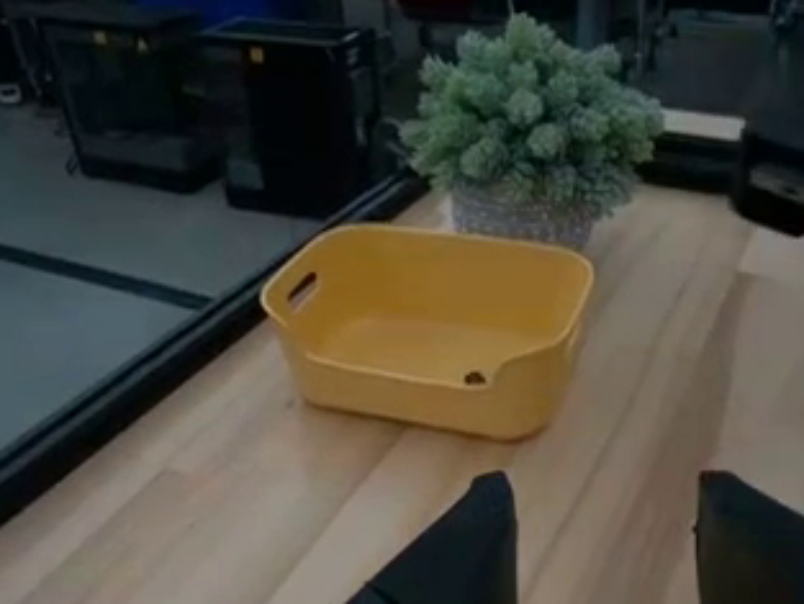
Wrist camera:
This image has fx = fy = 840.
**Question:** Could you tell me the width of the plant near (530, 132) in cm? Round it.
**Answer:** 14

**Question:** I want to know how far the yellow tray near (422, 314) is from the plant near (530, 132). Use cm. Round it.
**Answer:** 12

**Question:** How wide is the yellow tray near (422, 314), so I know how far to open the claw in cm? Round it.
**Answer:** 15

